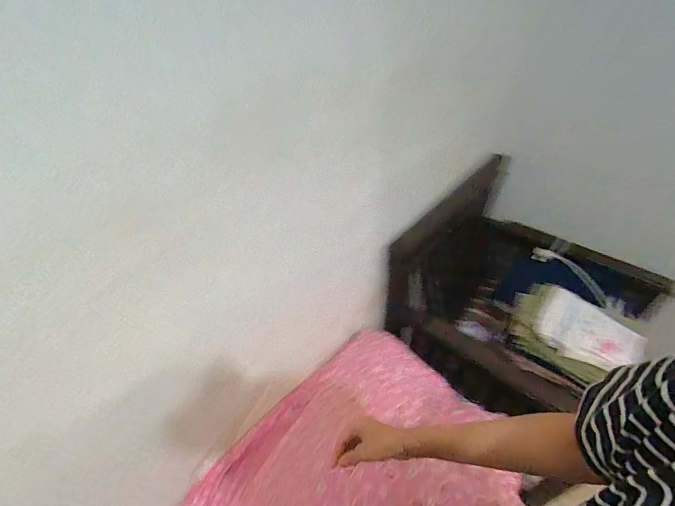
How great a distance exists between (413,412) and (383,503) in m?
0.172

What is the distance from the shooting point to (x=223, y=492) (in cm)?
68.2

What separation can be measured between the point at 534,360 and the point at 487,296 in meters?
0.426

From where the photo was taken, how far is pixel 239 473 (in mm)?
703

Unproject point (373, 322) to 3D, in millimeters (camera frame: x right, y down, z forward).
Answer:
(101, 197, 954)

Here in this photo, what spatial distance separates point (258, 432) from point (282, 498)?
15.4cm

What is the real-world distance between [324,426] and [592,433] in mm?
503

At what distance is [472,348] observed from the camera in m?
0.898

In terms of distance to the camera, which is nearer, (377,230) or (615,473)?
(615,473)

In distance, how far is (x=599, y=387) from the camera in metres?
0.402

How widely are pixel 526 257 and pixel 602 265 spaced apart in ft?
0.712

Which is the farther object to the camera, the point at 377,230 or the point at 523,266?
the point at 523,266

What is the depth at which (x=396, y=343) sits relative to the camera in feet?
2.977

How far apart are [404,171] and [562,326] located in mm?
538

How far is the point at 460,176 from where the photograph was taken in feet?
2.906

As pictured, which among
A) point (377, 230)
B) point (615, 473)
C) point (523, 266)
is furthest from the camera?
point (523, 266)

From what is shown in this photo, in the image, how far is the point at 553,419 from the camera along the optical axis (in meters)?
0.407

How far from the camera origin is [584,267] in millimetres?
1108

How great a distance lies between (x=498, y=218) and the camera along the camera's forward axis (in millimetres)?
1193

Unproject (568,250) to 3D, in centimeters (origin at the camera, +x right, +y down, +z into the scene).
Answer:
(77.9, -0.9, 113.3)

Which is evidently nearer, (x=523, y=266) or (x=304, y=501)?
(x=304, y=501)

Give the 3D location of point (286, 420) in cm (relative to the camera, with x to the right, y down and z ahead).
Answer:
(-11.8, 38.6, 77.4)

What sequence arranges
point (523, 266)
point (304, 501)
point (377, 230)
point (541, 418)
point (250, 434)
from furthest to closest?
point (523, 266), point (377, 230), point (250, 434), point (304, 501), point (541, 418)
